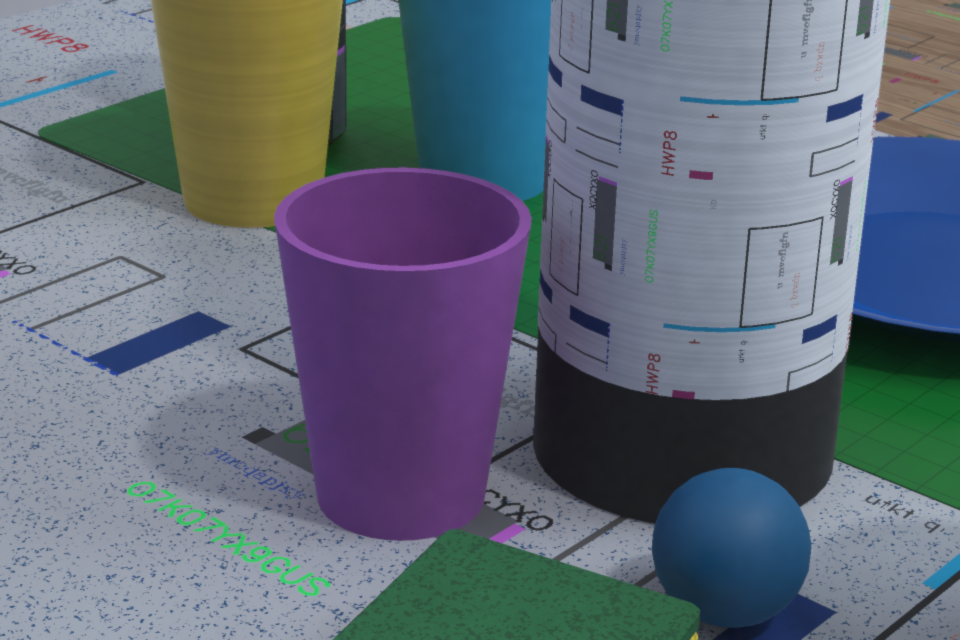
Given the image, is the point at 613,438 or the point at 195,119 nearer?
the point at 613,438

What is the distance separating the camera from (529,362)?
62.6 cm

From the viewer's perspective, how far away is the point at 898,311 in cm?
65.5

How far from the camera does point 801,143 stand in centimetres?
49.5

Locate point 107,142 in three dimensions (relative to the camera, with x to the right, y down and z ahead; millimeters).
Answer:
(-148, -70, 784)

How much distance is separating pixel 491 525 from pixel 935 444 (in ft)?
0.46

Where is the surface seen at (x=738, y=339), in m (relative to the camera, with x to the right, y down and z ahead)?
(0.067, 0.005, 0.515)

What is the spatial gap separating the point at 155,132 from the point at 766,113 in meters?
0.37

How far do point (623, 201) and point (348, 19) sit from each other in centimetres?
45.2

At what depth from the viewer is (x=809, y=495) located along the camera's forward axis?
0.55 metres

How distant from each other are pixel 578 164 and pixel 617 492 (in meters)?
0.09

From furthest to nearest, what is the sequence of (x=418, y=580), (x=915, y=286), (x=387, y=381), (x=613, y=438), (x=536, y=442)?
(x=915, y=286)
(x=536, y=442)
(x=613, y=438)
(x=387, y=381)
(x=418, y=580)

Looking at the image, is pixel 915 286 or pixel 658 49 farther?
pixel 915 286

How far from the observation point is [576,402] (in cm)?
54.1

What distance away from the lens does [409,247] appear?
0.55m

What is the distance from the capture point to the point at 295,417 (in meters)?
0.59

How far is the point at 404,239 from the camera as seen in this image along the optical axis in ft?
1.80
